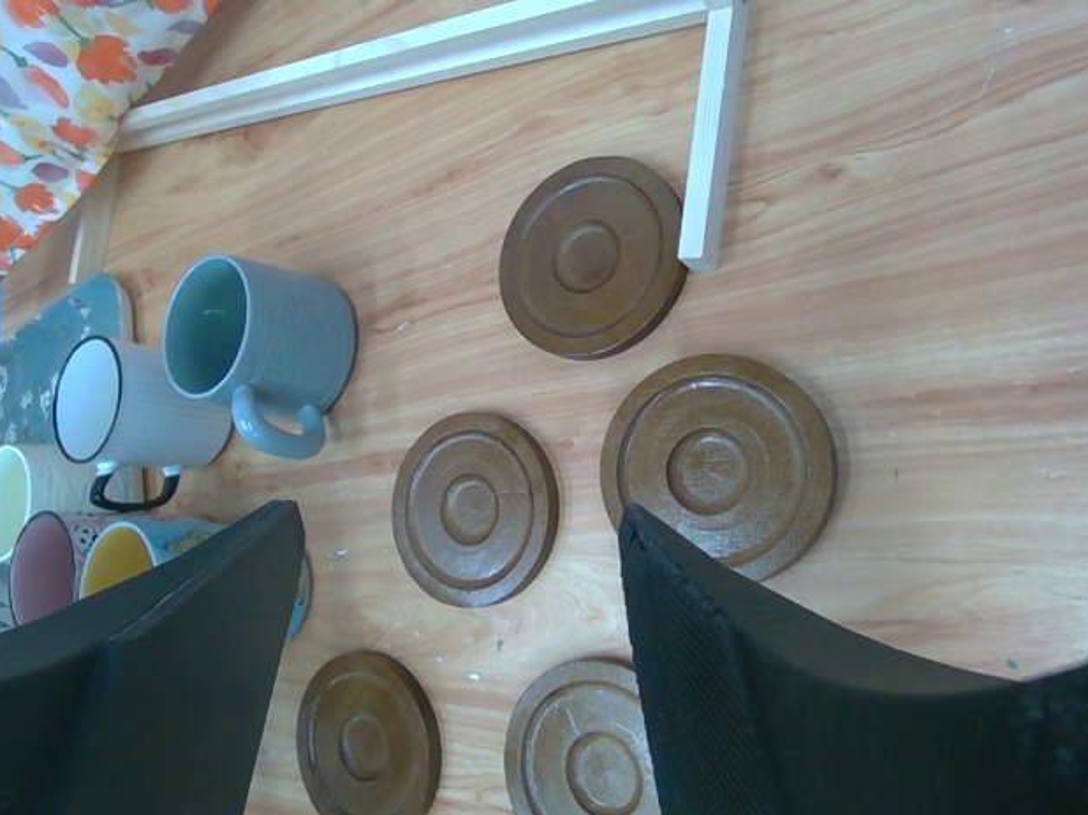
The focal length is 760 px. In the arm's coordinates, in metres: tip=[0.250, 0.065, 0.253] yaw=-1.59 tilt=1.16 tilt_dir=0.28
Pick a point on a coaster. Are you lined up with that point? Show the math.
Coaster: pixel (720, 453)
Where the gripper would land if lowered straight down: (765, 549)
Error right in the image ≈ -0.018 m
Error up in the image ≈ 0.045 m
Image right, in the arm's axes = (cos(yaw), sin(yaw)) = (cos(-1.59), sin(-1.59)) = (-0.019, -1.000)
Image up, in the arm's axes = (-sin(yaw), cos(yaw)) = (1.000, -0.019)
Move = error right * image right + error up * image up = -0.018 * (-0.019, -1.000) + 0.045 * (1.000, -0.019) = (0.045, 0.017) m
Target = tip + move = (0.250, 0.065) + (0.045, 0.017) = (0.295, 0.082) m
Distance to move = sqrt(0.045^2 + 0.017^2) = 0.048 m
Lined up (within 0.02 m)? 0.048 >= 0.02, so no
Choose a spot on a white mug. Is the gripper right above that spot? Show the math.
White mug: pixel (129, 423)
Where the gripper would land if lowered straight down: (765, 549)
Error right in the image ≈ -0.382 m
Error up in the image ≈ 0.088 m
Image right, in the arm's axes = (cos(yaw), sin(yaw)) = (cos(-1.59), sin(-1.59)) = (-0.019, -1.000)
Image up, in the arm's axes = (-sin(yaw), cos(yaw)) = (1.000, -0.019)
Move = error right * image right + error up * image up = -0.382 * (-0.019, -1.000) + 0.088 * (1.000, -0.019) = (0.095, 0.380) m
Target = tip + move = (0.250, 0.065) + (0.095, 0.380) = (0.345, 0.445) m
Distance to move = sqrt(0.095^2 + 0.380^2) = 0.392 m
Lined up (within 0.02 m)? 0.392 >= 0.02, so no
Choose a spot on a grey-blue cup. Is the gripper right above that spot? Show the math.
Grey-blue cup: pixel (257, 326)
Where the gripper would land if lowered straight down: (765, 549)
Error right in the image ≈ -0.262 m
Error up in the image ≈ 0.133 m
Image right, in the arm's axes = (cos(yaw), sin(yaw)) = (cos(-1.59), sin(-1.59)) = (-0.019, -1.000)
Image up, in the arm's axes = (-sin(yaw), cos(yaw)) = (1.000, -0.019)
Move = error right * image right + error up * image up = -0.262 * (-0.019, -1.000) + 0.133 * (1.000, -0.019) = (0.138, 0.259) m
Target = tip + move = (0.250, 0.065) + (0.138, 0.259) = (0.388, 0.324) m
Distance to move = sqrt(0.138^2 + 0.259^2) = 0.293 m
Lined up (within 0.02 m)? 0.293 >= 0.02, so no
